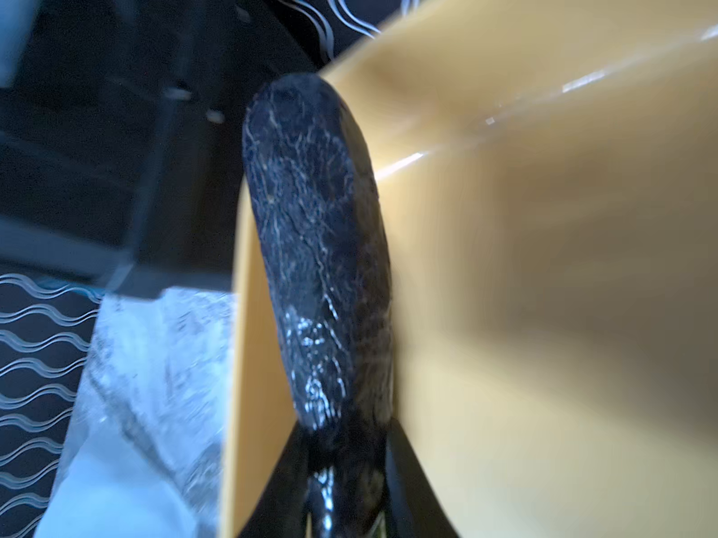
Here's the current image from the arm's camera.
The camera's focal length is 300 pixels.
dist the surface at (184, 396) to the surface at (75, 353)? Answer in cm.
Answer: around 40 cm
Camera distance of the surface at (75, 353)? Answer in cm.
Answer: around 52 cm
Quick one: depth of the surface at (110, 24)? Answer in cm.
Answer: around 13 cm
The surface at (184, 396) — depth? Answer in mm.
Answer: around 291 mm
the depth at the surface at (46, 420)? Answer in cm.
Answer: around 49 cm
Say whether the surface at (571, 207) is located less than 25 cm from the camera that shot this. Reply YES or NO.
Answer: YES
